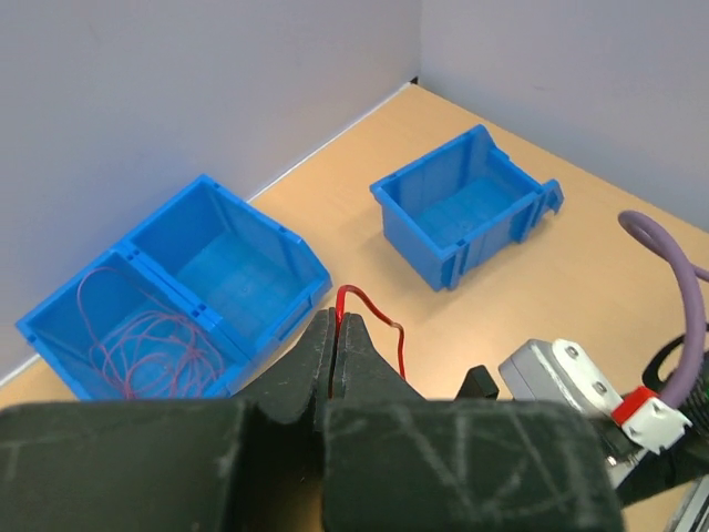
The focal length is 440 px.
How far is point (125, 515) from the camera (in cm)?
2.9
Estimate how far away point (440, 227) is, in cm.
68.1
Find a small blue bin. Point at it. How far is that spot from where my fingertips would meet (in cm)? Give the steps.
Where the fingertips would meet: at (340, 319), depth ≈ 14.9 cm
Small blue bin: at (247, 274), depth ≈ 66.1 cm
Forward = object depth - fingertip depth = 66.1 - 14.9 = 51.2 cm
Right of the fingertips ≈ -16.2 cm
Down from the fingertips ≈ -1.3 cm
Straight-line distance = √(forward² + right² + down²) = √(51.2² + (-16.2)² + (-1.3)²) = 53.7 cm
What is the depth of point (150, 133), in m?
0.55
